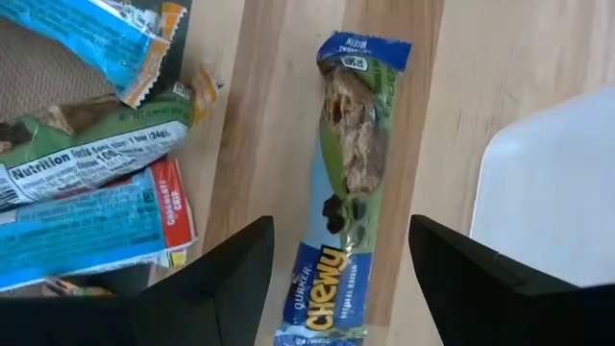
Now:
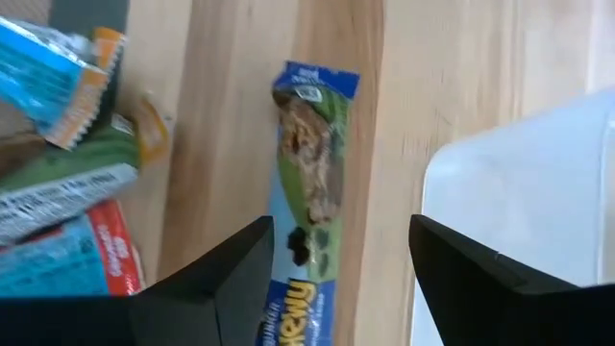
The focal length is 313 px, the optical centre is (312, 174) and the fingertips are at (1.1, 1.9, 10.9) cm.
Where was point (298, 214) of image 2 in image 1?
[335, 182]
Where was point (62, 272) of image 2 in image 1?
[130, 215]
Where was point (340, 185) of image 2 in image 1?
[383, 157]
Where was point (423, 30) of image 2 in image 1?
out of view
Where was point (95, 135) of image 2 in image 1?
[157, 97]
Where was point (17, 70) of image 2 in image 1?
[101, 40]
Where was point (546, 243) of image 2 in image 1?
out of view
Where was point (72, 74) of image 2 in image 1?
[142, 44]
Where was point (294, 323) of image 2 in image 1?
[325, 289]
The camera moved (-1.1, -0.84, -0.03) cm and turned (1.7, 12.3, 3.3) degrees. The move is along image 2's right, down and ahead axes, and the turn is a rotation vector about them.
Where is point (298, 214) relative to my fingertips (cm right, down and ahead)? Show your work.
Same point in image 1: (335, 182)
Lens distortion: small
Without the rotation = (335, 182) rotated by (-1.7, -12.3, -3.3) degrees = (268, 192)
Parallax in x = 268 - 298 = -30 px
Pixels from centre = 268 - 312 = -44 px
Depth = (focal length * move right - pixels from centre * move ahead) / parallax = (313 * (-1.1) - (-44) * (-0.03)) / (-30) = (-344.3 - 1.32) / (-30) = -345.62 / (-30) = 11.5 cm
Right of the camera = (x - centre x) * depth / focal length = (298 - 312) * 11.5 / 313 = -0.5 cm
Down from the camera = (y - centre y) * depth / focal length = (214 - 174) * 11.5 / 313 = 1.5 cm
From the fingertips = (right, down, depth) - fingertips = (-0.5, 1.5, 11.5) - (1.1, 1.9, 10.9) = (-1.6, -0.4, 0.6) cm
Is that point where the fingertips would close? maybe
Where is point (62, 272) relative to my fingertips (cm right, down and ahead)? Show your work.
Same point in image 1: (130, 215)
Lens distortion: small
Without the rotation = (130, 215) rotated by (-1.7, -12.3, -3.3) degrees = (28, 247)
Parallax in x = 28 - 62 = -34 px
Pixels from centre = 28 - 312 = -284 px
Depth = (focal length * move right - pixels from centre * move ahead) / parallax = (313 * (-1.1) - (-284) * (-0.03)) / (-34) = (-344.3 - 8.52) / (-34) = -352.82 / (-34) = 10.4 cm
Right of the camera = (x - centre x) * depth / focal length = (62 - 312) * 10.4 / 313 = -8.3 cm
Down from the camera = (y - centre y) * depth / focal length = (272 - 174) * 10.4 / 313 = 3.3 cm
From the fingertips = (right, down, depth) - fingertips = (-8.3, 3.3, 10.4) - (1.1, 1.9, 10.9) = (-9.4, 1.4, -0.5) cm
Is that point where the fingertips would close? no
